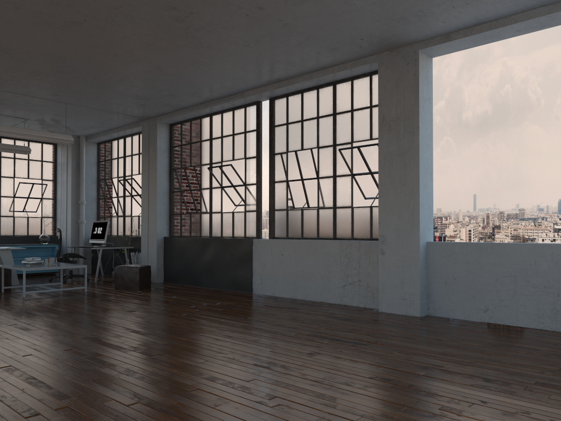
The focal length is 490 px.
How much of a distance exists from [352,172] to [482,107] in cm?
2856

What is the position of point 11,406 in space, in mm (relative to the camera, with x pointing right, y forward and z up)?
(-1544, 2791, -1048)

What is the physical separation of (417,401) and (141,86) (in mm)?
6411

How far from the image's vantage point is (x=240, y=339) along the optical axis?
4523 mm

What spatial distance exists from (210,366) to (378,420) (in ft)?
4.86

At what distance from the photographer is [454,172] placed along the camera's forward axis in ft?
110

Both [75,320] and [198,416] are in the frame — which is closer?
[198,416]

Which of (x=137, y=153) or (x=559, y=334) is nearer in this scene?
(x=559, y=334)

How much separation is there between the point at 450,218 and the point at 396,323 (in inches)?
1192

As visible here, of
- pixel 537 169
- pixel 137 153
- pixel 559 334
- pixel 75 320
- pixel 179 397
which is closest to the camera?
pixel 179 397

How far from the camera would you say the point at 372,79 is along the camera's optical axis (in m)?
6.59

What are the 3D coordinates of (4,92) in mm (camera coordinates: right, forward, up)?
(-4489, 7903, 2133)

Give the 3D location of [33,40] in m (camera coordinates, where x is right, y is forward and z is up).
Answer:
(-2.93, 5.74, 2.17)

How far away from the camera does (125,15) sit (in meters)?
5.06

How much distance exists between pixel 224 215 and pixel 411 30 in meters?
4.50

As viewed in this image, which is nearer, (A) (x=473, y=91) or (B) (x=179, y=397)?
(B) (x=179, y=397)

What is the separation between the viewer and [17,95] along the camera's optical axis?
8.03 meters

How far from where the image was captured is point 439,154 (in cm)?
3429

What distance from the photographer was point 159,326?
5159 millimetres

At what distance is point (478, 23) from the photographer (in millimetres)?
5255

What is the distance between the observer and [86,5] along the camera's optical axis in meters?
4.84

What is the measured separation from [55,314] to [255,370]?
3518 millimetres

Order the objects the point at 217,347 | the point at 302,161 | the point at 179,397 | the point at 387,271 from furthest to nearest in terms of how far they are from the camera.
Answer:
the point at 302,161 > the point at 387,271 > the point at 217,347 > the point at 179,397
